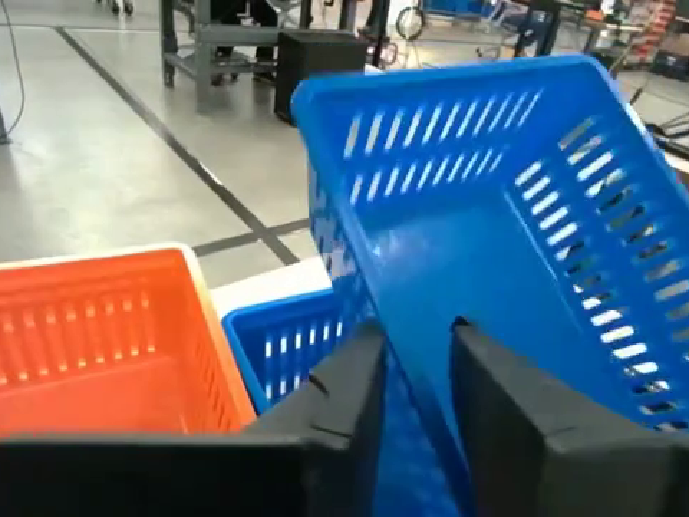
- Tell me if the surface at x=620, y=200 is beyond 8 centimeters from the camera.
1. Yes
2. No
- 1
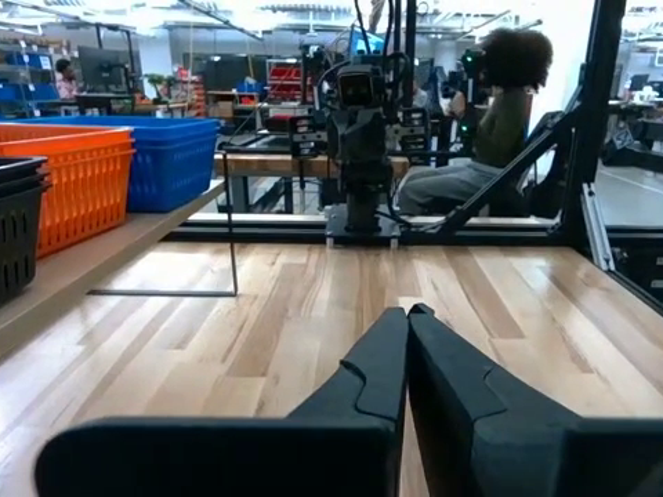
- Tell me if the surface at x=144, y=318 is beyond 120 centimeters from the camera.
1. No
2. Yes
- 1
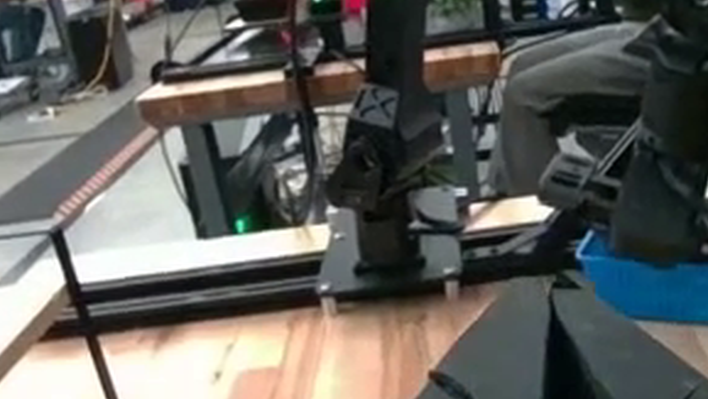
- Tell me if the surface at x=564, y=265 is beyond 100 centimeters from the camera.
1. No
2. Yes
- 1
